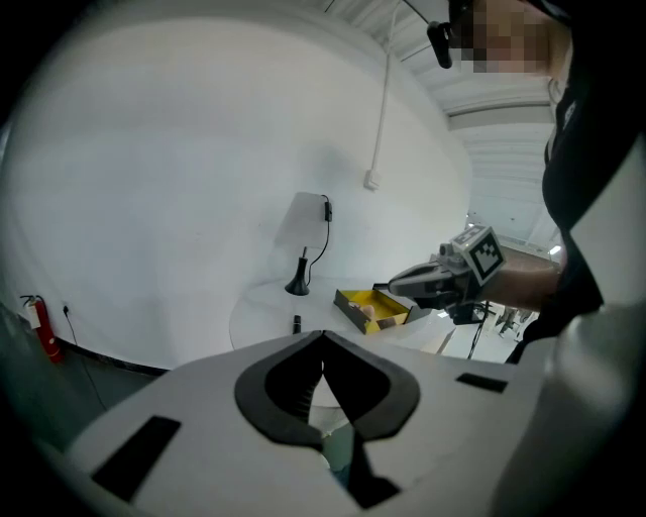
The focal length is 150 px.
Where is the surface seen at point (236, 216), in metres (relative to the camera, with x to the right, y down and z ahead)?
(-0.342, -0.170, 0.567)

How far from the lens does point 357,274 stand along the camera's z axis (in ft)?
3.064

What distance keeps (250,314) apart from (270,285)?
0.213 meters

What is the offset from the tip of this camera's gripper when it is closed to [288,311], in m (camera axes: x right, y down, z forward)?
(-0.107, 0.111, 0.339)

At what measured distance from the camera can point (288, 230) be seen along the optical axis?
47.2 centimetres

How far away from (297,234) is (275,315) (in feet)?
0.817

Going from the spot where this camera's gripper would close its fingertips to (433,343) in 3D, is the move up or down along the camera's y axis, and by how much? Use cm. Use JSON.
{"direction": "down", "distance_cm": 23.9}

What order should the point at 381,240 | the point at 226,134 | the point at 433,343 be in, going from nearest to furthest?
the point at 433,343, the point at 226,134, the point at 381,240

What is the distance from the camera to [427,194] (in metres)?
1.050

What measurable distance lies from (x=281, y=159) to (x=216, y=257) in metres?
0.501

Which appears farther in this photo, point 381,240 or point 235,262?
point 381,240

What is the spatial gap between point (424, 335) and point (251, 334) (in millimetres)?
553

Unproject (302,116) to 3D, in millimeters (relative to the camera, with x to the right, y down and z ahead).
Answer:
(-82, -645, 544)

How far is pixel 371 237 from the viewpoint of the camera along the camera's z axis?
2.967ft

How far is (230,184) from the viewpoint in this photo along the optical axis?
1.710 feet

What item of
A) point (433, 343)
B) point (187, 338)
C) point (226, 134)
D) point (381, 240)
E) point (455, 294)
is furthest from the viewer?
point (381, 240)

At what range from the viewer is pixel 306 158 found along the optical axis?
615 millimetres

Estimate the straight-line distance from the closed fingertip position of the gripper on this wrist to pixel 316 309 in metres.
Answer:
0.409

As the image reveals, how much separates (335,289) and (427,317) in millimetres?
447

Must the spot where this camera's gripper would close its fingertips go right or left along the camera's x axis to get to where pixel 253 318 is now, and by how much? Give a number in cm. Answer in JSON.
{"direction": "left", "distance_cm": 18.7}

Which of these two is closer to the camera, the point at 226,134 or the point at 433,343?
the point at 433,343

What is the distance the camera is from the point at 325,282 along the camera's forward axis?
2.520 ft

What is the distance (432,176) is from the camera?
1031 millimetres

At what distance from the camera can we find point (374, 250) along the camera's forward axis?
37.15 inches

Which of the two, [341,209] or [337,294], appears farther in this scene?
[341,209]

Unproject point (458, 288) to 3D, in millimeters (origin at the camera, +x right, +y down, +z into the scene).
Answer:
(212, 46, 184)

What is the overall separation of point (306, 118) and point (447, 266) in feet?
2.590
